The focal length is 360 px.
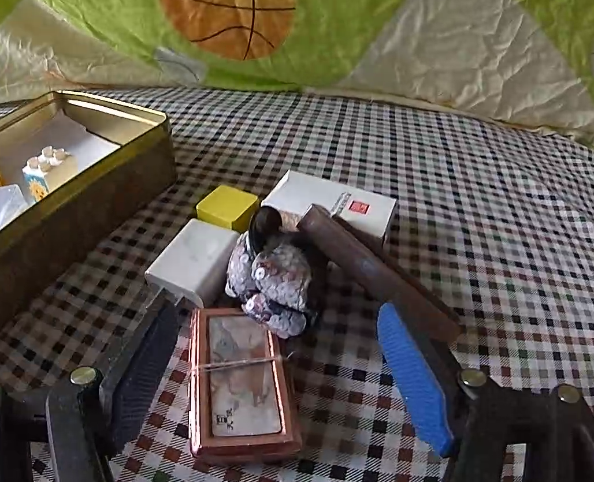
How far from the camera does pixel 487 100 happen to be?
1.173ft

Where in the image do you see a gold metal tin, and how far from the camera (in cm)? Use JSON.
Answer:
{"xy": [0, 264], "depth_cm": 14.3}

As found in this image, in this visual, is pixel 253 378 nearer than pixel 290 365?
Yes

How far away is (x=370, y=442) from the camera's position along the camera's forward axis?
0.14 metres

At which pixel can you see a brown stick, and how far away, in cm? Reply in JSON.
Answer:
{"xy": [377, 270], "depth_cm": 16.6}

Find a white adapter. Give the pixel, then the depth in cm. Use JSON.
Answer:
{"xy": [193, 258], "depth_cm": 18.2}

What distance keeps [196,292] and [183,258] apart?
0.02m

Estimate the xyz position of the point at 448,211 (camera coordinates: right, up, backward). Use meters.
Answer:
(0.116, 0.021, -0.255)

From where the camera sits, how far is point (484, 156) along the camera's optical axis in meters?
0.32

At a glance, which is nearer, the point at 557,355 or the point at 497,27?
the point at 557,355

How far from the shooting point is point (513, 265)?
0.707ft

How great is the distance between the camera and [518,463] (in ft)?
0.39

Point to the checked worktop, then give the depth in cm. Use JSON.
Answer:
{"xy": [531, 230], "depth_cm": 24.4}

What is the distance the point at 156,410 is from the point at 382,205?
6.67 inches

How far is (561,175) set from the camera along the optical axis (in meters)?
0.30

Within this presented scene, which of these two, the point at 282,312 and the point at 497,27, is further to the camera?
the point at 497,27

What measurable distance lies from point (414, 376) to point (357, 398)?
0.07m

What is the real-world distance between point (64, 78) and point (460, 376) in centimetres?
56.2

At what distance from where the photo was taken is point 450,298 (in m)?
0.20

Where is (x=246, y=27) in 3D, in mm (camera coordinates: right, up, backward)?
(-52, 227, -327)

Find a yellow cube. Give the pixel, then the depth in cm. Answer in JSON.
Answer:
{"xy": [227, 207], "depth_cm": 20.9}

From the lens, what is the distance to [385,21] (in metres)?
0.31

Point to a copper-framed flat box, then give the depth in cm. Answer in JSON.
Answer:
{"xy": [243, 385], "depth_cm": 13.7}
